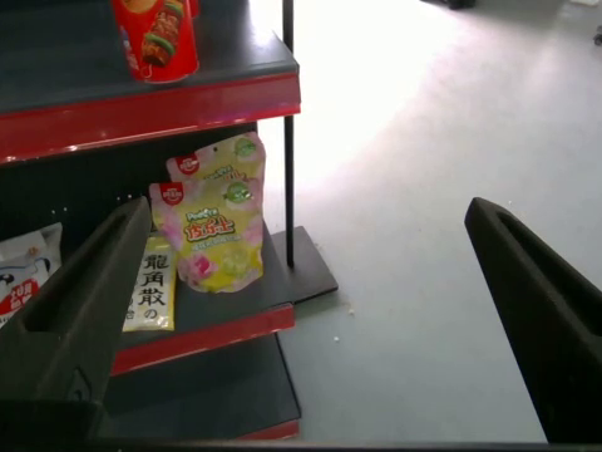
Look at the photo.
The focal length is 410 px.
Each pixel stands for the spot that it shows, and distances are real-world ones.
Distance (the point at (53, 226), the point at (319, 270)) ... 0.8m
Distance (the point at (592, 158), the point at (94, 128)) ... 2.2m
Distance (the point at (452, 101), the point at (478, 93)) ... 0.2m
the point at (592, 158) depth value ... 1.9m
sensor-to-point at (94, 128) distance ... 0.4m
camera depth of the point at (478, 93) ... 2.2m
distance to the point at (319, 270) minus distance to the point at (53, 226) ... 0.6m
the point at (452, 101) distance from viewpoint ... 2.2m
